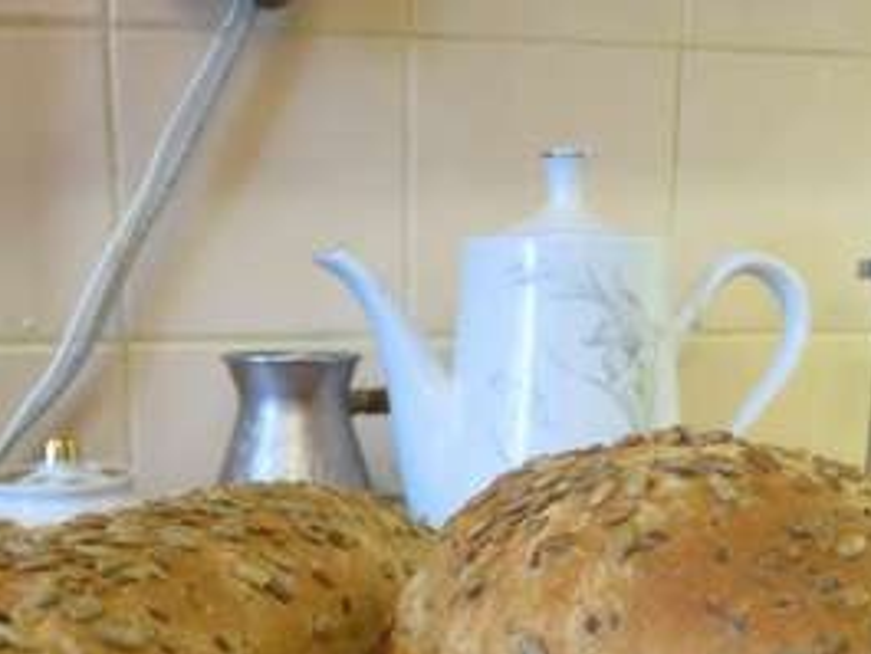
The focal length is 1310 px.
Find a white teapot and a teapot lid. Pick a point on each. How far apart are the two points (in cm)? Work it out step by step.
White teapot: at (553, 346), depth: about 59.8 cm
Teapot lid: at (60, 474), depth: about 58.4 cm
Difference in the image plane: about 22.9 cm
Depth difference = 59.8 - 58.4 = 1.4 cm
Straight-line distance = sqrt(difference in the image plane^2 + depth difference^2) = sqrt(22.9^2 + 1.4^2) = 22.9 cm
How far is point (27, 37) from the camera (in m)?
0.67
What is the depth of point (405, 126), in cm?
71.6
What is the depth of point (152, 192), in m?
0.69
